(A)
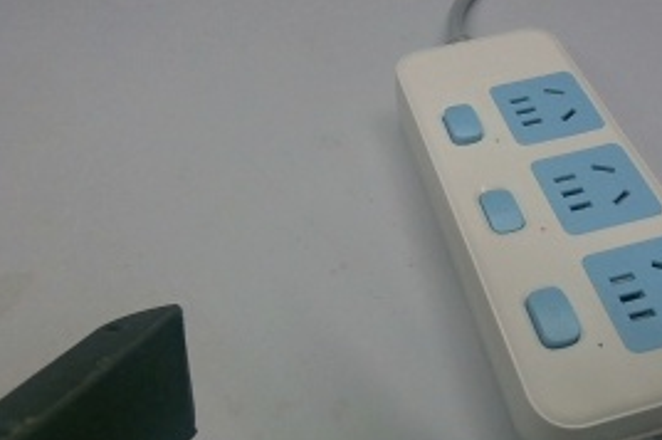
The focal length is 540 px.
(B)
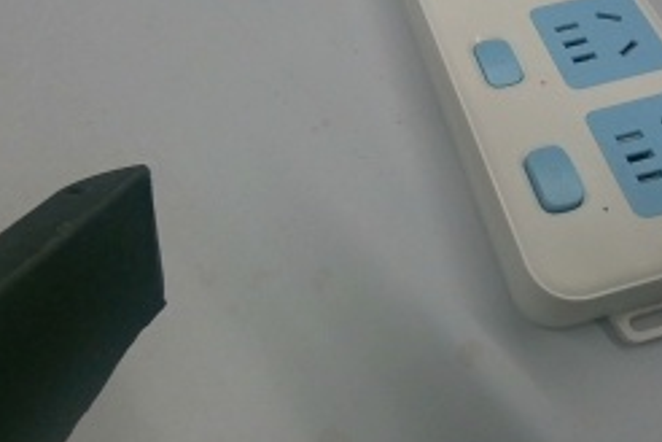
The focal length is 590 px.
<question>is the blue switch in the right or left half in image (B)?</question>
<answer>Right</answer>
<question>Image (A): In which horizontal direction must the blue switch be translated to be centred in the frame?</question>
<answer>Left</answer>
